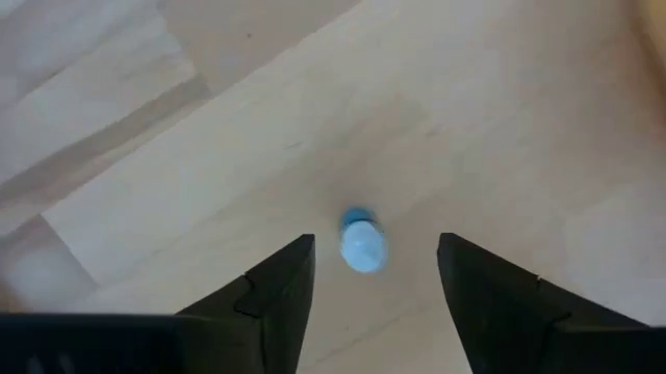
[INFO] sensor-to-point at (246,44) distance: 14.6 cm
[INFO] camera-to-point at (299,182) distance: 15.7 cm
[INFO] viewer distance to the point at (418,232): 16.3 cm
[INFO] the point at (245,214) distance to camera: 15.9 cm
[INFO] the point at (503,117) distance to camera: 15.5 cm
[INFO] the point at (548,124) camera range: 15.6 cm
